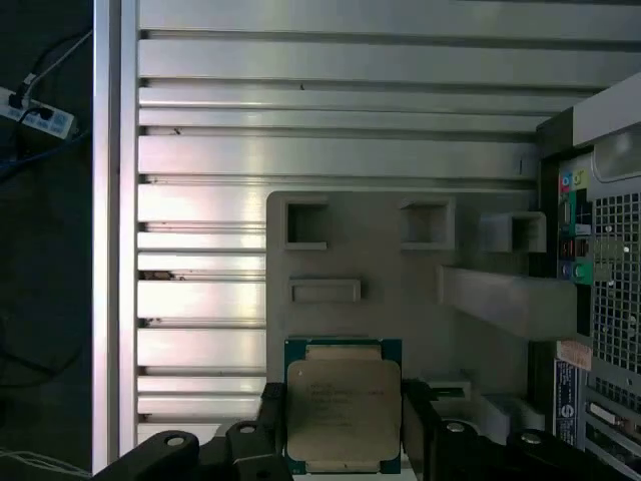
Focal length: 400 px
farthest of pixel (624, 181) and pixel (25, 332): Pixel (25, 332)
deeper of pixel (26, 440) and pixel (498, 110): Pixel (26, 440)
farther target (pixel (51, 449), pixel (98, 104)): Pixel (51, 449)
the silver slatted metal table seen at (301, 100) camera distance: 33.0 cm
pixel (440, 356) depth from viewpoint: 32.7 cm
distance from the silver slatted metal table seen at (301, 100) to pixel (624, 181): 23.8 cm
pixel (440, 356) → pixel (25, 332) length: 125.3 cm
